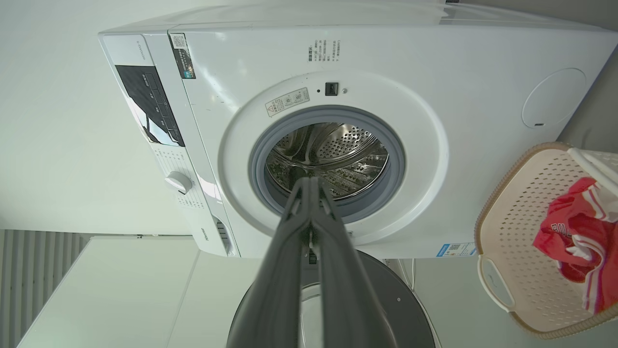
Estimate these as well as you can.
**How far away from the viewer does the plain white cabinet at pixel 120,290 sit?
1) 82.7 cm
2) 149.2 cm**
2) 149.2 cm

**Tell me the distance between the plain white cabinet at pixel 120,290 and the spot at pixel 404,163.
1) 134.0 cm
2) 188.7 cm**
2) 188.7 cm

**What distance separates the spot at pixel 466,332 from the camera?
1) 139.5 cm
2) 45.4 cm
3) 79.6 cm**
3) 79.6 cm

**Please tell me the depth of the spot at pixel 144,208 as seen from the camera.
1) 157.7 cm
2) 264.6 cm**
1) 157.7 cm

